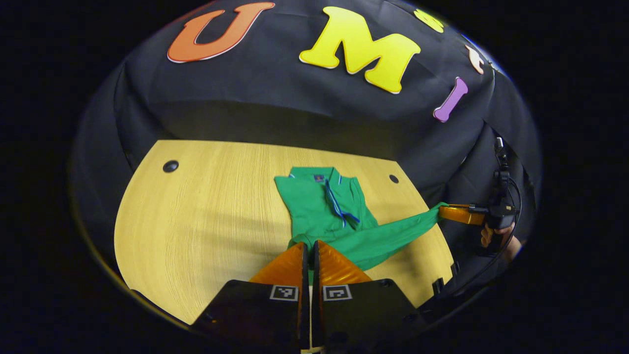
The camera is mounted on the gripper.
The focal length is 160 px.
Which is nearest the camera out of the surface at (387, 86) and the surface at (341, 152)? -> Should be the surface at (387, 86).
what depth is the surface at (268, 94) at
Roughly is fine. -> It's about 38 cm away.
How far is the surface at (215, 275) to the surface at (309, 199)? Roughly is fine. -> Around 29 cm.
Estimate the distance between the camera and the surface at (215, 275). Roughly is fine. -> 19 cm, roughly.
